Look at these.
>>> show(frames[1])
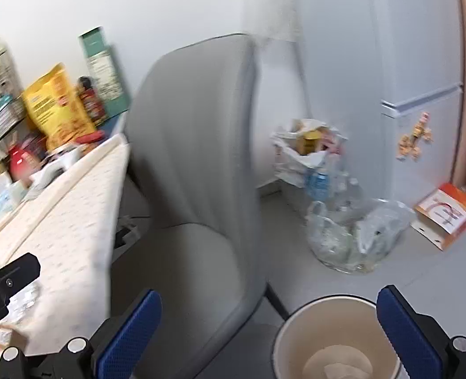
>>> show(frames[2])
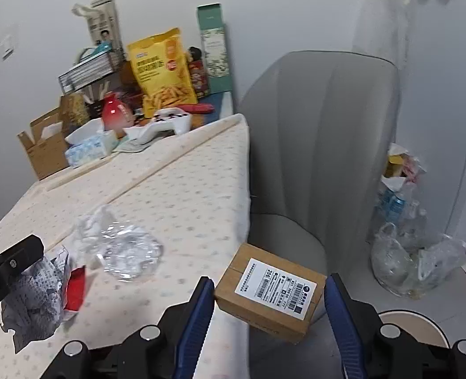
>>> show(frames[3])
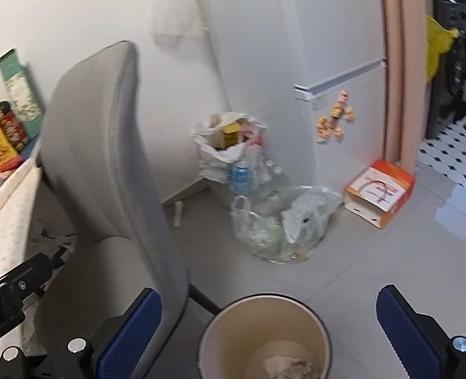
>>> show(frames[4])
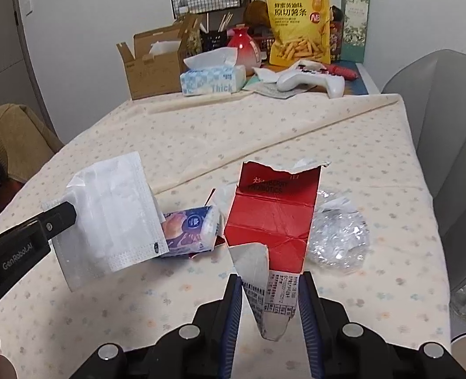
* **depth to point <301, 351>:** 17.9 centimeters.
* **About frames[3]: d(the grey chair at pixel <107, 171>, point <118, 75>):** 14.8 centimeters.
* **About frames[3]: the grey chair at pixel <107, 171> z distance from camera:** 36.9 centimeters.
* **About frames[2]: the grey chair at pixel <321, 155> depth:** 61.0 centimeters.
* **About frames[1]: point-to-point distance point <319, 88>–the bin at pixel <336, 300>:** 87.0 centimeters.
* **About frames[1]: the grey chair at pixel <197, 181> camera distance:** 68.1 centimeters.
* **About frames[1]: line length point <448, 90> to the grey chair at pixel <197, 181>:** 93.6 centimeters.
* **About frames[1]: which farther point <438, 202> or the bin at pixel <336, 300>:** Point <438, 202>.
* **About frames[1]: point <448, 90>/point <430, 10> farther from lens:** Point <448, 90>.
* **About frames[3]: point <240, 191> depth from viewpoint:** 99.8 centimeters.
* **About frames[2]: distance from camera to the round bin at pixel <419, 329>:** 44.7 centimeters.
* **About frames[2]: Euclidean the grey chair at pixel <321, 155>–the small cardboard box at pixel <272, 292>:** 54.6 centimeters.
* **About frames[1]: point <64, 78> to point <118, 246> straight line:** 76.5 centimeters.
